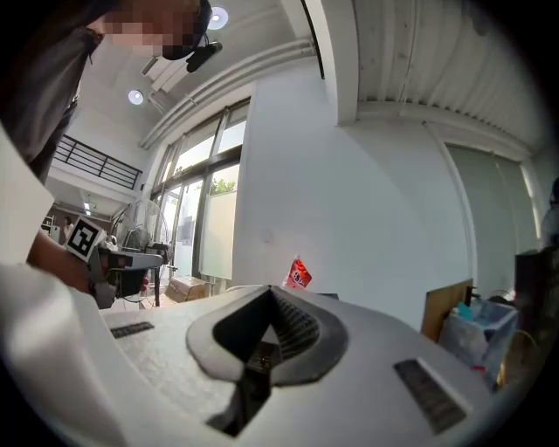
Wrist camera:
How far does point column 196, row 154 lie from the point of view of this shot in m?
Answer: approx. 2.60 meters
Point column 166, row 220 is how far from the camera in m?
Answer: approx. 2.57 meters
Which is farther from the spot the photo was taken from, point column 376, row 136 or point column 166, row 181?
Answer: point column 166, row 181
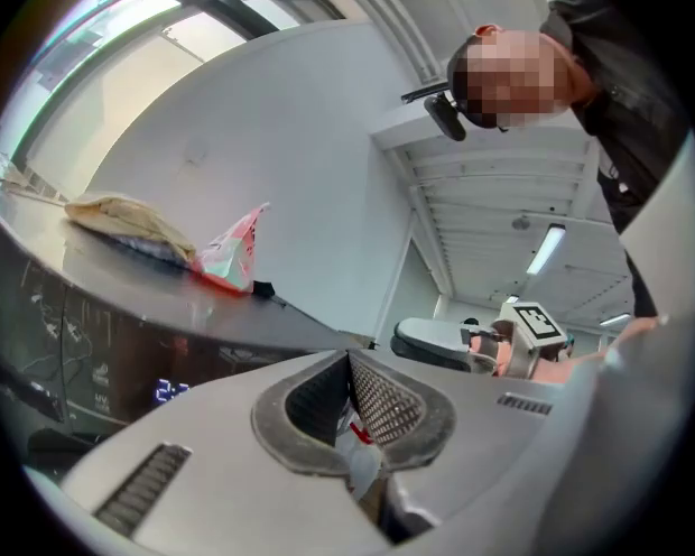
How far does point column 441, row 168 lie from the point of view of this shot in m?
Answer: approx. 1.59 meters
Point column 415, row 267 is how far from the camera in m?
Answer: approx. 2.85 meters
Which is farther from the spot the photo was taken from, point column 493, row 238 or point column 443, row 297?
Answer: point column 443, row 297
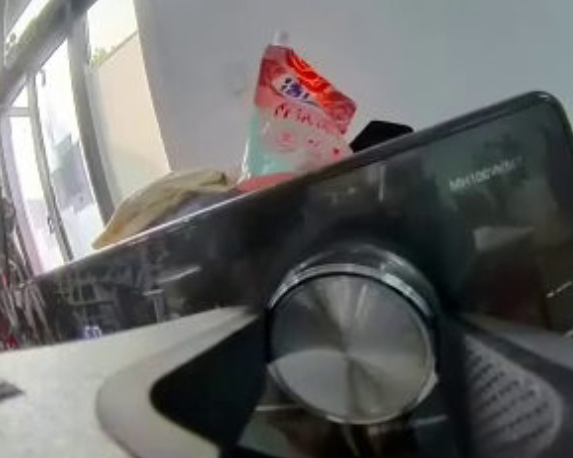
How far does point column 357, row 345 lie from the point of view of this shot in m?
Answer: approx. 0.09 meters
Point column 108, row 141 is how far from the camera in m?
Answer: approx. 1.84 meters
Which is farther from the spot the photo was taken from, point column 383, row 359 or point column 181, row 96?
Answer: point column 181, row 96
